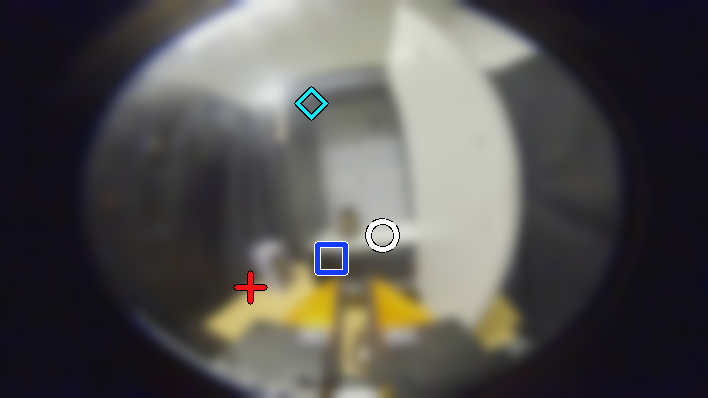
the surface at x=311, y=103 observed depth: 0.55 m.
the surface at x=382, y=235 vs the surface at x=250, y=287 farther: The surface at x=250, y=287.
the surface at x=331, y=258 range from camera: 0.75 m.
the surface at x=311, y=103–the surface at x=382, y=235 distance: 0.60 m.
